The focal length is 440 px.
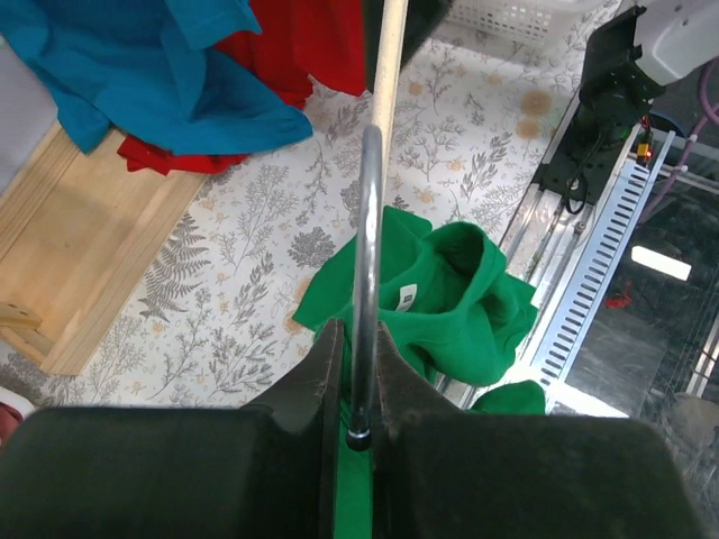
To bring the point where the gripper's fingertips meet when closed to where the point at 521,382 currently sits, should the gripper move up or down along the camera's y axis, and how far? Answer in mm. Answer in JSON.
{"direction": "down", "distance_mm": 100}

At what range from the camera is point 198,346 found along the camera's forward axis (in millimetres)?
567

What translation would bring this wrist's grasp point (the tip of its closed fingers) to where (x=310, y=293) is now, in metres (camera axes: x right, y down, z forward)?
(-0.062, 0.005, 0.405)

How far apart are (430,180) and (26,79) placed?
643 millimetres

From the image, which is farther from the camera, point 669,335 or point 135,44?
point 135,44

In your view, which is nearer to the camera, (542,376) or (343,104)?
(542,376)

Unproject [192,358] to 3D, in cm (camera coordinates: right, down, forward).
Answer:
(-22.0, 10.8, 56.4)

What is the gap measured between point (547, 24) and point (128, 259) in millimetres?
616

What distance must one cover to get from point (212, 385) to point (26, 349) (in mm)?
241

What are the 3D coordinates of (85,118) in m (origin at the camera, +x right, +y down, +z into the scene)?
(-0.414, -0.235, 0.645)

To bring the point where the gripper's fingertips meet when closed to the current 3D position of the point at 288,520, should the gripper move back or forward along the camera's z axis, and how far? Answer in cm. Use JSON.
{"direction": "back", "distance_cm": 10.1}

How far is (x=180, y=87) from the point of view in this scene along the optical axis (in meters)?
0.55

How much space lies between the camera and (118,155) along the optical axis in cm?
66.1

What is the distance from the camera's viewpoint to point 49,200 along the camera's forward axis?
660mm

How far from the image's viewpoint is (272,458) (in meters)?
0.04

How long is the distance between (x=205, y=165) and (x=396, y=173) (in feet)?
0.85

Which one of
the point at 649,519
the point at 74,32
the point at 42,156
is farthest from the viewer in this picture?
the point at 42,156

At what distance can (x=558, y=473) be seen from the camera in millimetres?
32

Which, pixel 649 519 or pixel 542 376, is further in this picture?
pixel 542 376

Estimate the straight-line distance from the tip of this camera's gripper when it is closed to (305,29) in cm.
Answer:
39.2

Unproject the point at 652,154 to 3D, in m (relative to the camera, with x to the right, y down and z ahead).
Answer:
(0.362, -0.151, 0.539)

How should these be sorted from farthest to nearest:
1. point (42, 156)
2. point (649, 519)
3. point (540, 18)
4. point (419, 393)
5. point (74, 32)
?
point (42, 156) → point (74, 32) → point (540, 18) → point (419, 393) → point (649, 519)

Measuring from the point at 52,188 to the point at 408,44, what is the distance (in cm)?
62.2

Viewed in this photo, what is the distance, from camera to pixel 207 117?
0.58 m

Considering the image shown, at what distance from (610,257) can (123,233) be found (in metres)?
0.65

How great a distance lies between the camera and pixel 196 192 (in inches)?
24.50

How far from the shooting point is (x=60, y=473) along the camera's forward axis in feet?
0.10
